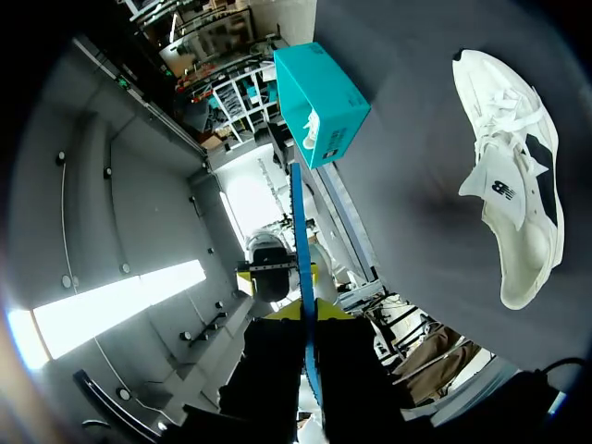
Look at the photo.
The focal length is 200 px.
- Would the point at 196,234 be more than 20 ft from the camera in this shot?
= No.
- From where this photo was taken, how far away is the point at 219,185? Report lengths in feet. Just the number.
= 15.5
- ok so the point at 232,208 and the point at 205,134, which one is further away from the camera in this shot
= point at 232,208
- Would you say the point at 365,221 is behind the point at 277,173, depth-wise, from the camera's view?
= No.
